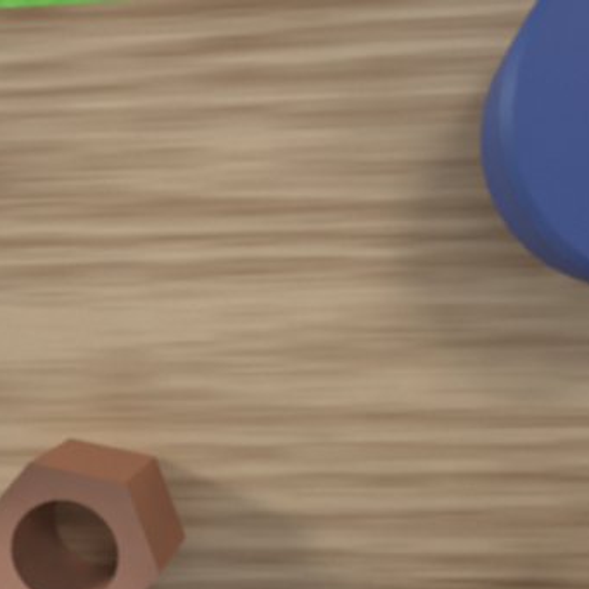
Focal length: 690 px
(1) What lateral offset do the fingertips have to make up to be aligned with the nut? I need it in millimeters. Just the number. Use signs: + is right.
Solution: -36
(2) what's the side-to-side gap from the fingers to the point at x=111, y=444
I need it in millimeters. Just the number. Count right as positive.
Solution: -27
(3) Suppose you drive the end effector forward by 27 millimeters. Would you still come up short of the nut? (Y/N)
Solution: N
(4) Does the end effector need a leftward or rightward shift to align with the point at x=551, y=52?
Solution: right
